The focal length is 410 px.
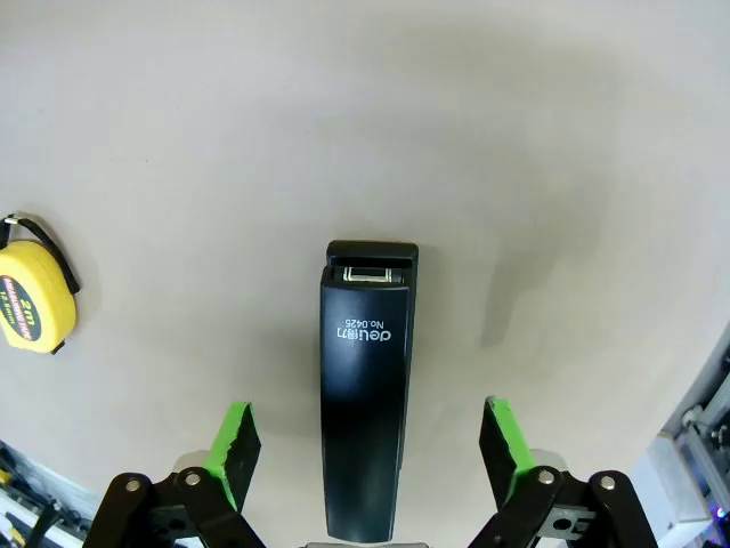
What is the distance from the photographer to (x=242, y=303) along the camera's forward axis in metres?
0.167

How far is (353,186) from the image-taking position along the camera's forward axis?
14.1 cm

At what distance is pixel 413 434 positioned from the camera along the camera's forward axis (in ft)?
0.633

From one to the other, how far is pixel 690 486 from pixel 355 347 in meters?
1.739

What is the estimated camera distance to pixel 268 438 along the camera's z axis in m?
0.205

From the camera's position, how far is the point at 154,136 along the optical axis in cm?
13.7

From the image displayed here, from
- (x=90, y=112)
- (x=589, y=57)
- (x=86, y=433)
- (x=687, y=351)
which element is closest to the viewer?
(x=589, y=57)

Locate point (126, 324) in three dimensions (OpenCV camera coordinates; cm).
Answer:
(-11.7, 2.0, 18.0)

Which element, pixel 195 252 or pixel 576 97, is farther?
pixel 195 252

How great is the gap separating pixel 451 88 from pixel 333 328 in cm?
8.5

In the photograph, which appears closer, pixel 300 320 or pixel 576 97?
pixel 576 97

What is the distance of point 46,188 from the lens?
0.150 meters

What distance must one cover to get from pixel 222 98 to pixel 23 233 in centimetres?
13.3

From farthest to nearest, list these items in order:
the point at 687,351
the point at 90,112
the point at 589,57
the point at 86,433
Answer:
the point at 86,433
the point at 687,351
the point at 90,112
the point at 589,57

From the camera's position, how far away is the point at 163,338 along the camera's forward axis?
0.594ft

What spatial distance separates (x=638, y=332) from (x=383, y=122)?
0.140 m

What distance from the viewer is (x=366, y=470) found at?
136mm

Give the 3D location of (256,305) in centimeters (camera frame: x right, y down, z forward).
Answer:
(-4.5, 0.8, 16.7)

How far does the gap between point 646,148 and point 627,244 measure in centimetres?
3.8

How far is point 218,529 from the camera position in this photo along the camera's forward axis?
0.073m

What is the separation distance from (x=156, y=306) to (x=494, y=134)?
0.157 metres

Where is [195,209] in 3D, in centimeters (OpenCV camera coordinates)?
(-6.5, -2.9, 15.0)

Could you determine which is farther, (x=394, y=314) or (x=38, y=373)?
(x=38, y=373)
